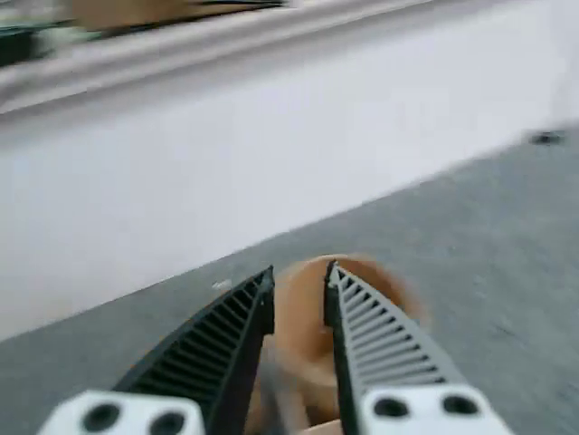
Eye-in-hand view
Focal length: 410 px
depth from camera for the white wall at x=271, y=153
About 46.5 cm from the camera.
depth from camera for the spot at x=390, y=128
About 51.5 cm from the camera.
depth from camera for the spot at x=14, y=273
About 41.7 cm from the camera.
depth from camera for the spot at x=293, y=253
About 49.5 cm from the camera.
